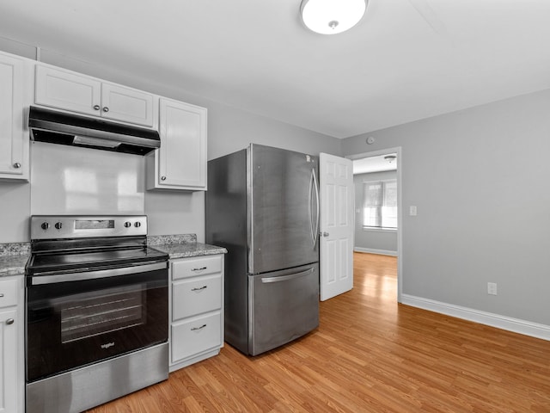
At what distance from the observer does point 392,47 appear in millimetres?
2012

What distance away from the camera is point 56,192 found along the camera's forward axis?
207cm

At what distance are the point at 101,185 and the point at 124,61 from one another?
1.04 m

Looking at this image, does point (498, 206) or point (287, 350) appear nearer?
point (287, 350)

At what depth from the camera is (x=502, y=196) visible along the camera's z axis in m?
2.92

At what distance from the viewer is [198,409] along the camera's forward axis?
1.67 meters

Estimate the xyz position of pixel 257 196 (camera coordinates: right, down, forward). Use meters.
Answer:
(-0.15, -0.08, 2.25)

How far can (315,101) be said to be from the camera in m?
3.03

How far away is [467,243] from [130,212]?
3.65 m

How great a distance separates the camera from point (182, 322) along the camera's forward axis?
208 cm

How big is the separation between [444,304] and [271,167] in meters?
2.79

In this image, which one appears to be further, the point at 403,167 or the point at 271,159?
the point at 403,167

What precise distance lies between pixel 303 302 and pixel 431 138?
2.64 meters

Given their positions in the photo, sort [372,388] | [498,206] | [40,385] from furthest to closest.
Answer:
[498,206] > [372,388] > [40,385]

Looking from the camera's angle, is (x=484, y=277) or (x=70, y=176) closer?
(x=70, y=176)

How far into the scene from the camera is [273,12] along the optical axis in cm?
166

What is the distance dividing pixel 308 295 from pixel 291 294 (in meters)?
0.26

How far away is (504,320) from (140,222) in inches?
151

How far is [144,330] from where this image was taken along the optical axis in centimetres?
186

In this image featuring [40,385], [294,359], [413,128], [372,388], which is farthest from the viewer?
[413,128]

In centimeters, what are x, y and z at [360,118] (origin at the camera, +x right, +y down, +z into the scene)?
(114, -118, 358)

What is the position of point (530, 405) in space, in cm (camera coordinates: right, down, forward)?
(165, 128, 172)

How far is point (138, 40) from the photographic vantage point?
6.38 ft
